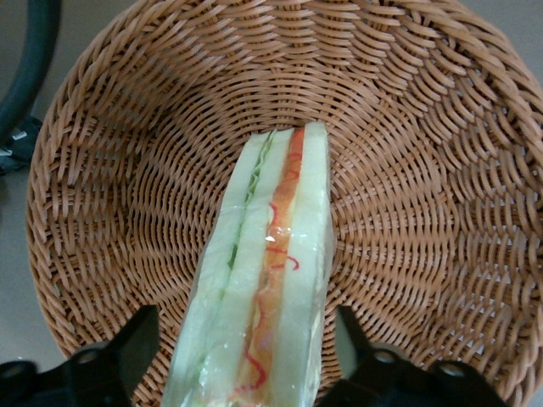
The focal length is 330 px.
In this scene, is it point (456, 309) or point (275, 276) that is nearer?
point (275, 276)

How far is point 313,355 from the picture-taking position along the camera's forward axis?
12.4 centimetres

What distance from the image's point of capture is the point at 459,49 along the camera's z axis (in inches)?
5.95

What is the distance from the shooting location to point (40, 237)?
0.638 ft

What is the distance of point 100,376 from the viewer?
97 mm

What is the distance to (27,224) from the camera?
0.195 meters

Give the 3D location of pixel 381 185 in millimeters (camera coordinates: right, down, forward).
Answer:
(65, -14, 197)

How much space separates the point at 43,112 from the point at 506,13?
1.032ft

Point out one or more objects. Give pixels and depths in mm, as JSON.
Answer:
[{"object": "basket", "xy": [425, 170], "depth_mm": 192}, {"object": "sandwich", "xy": [260, 296], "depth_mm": 124}]

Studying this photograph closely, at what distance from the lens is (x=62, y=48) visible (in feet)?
0.776

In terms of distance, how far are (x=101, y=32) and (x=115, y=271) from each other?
14.7cm

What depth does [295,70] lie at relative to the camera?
7.83 inches

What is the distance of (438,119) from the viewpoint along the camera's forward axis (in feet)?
0.595

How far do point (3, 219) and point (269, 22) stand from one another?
0.836ft

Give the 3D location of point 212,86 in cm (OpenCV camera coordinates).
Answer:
(-3.9, -7.7, 20.9)

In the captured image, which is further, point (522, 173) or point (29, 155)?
point (29, 155)

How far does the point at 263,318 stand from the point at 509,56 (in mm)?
154

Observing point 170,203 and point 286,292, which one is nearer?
point 286,292
